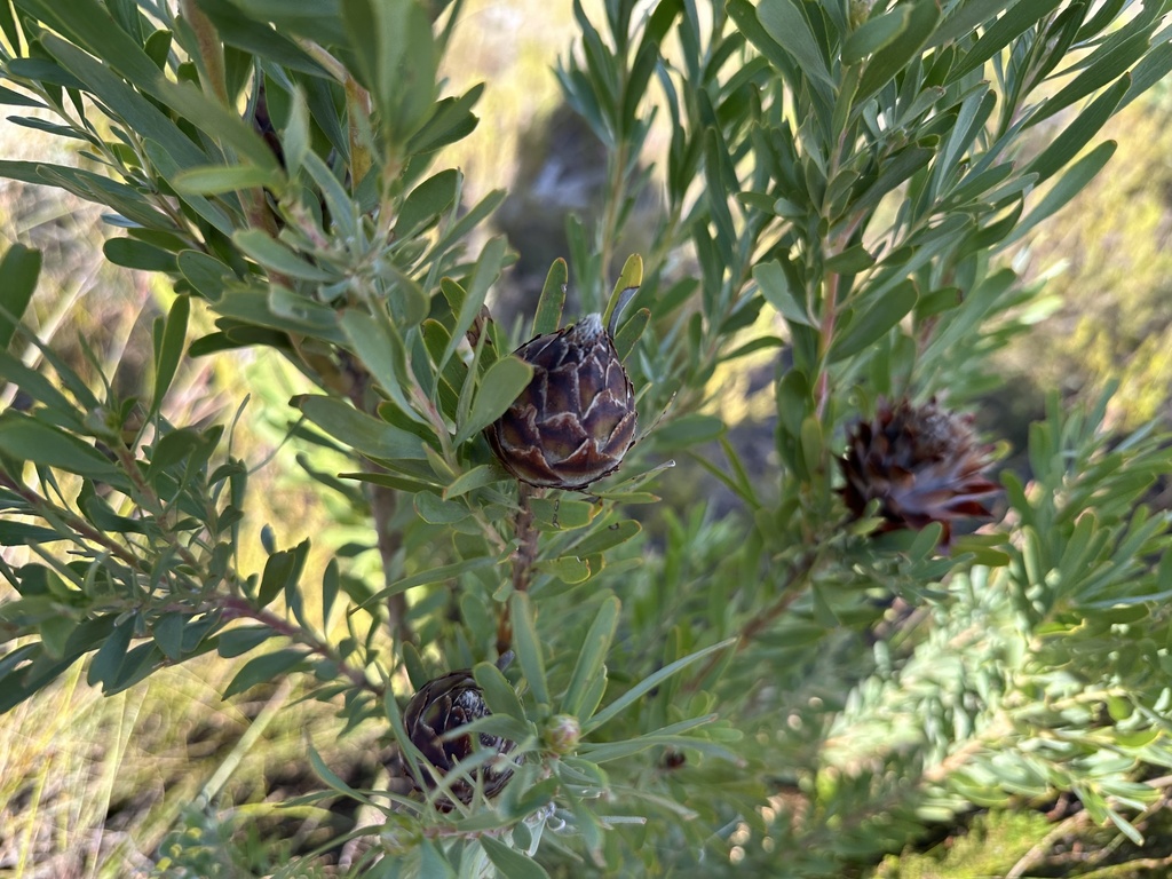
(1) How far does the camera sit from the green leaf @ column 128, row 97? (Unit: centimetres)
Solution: 20.3 centimeters
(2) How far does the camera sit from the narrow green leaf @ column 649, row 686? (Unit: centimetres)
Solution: 21.5 centimeters
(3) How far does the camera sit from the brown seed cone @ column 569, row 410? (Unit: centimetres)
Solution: 20.4 centimeters
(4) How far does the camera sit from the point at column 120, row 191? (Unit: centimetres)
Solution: 24.2 centimeters
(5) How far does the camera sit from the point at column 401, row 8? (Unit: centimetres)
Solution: 14.6 centimeters
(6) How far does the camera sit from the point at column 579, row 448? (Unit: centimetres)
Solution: 20.6 centimeters
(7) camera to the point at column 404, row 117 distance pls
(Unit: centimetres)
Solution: 15.9 centimeters
